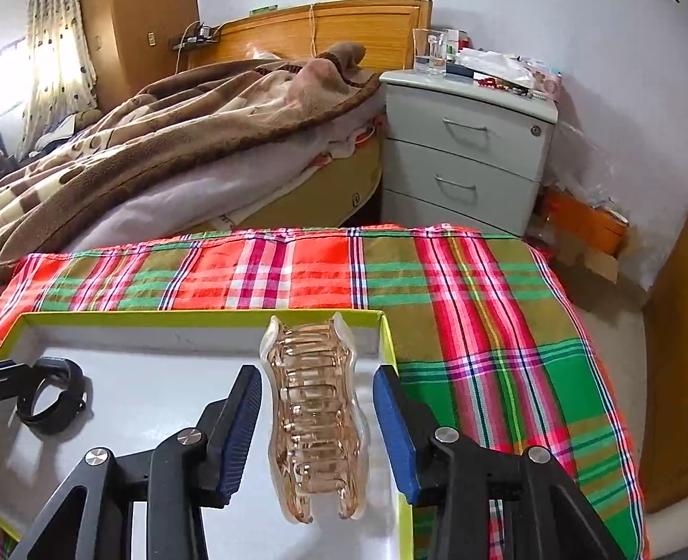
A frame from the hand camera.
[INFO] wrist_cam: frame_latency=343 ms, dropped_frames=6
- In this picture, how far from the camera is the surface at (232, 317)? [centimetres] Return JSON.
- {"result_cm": 16.4}
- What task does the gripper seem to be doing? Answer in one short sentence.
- It seems to be picking up or setting down a translucent hair claw clip.
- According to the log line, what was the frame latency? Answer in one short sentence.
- The frame latency was 343 ms.
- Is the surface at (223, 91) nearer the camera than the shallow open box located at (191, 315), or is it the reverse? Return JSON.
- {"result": "shallow open box located at (191, 315)"}
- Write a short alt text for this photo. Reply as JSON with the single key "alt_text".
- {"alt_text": "Two dark gripper fingers with blue pads on either side of a translucent hair claw clip in a shallow tray, with a bed and grey drawers behind."}
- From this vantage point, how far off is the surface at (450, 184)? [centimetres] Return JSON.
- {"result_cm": 70.8}
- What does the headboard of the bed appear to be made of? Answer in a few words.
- Varnished wood
